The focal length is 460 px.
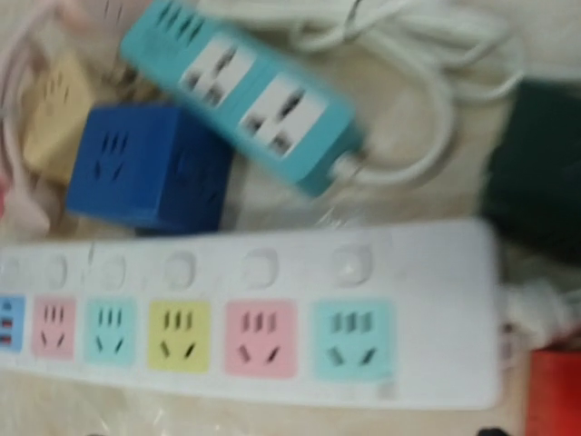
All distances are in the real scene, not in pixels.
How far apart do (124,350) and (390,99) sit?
0.622 ft

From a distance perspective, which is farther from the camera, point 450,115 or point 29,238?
point 29,238

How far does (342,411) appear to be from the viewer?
21.3cm

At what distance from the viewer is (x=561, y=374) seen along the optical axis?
15.5 cm

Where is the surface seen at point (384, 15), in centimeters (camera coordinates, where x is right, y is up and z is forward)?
(4.9, 10.1, 21.8)

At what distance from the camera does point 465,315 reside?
0.18 meters

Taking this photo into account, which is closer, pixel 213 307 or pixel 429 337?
pixel 429 337

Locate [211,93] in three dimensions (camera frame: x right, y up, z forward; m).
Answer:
(-0.039, 0.066, 0.240)

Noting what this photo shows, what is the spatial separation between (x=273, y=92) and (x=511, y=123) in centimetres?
11.5

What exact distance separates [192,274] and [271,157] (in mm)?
68

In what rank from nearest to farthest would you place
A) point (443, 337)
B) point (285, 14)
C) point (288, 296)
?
point (443, 337), point (288, 296), point (285, 14)

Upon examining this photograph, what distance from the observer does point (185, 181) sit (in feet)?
0.71

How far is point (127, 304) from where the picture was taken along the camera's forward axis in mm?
227

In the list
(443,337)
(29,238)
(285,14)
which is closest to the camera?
(443,337)

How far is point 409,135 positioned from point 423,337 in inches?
4.10

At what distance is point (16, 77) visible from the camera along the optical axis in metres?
0.23

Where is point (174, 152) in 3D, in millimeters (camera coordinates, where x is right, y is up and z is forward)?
(-51, 30, 207)

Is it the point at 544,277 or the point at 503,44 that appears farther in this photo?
the point at 503,44

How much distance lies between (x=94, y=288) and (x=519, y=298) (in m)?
0.21

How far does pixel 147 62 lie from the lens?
0.854 feet

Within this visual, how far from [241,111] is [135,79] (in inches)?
4.30

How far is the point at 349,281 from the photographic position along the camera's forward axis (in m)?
0.20

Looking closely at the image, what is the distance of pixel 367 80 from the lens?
0.807ft
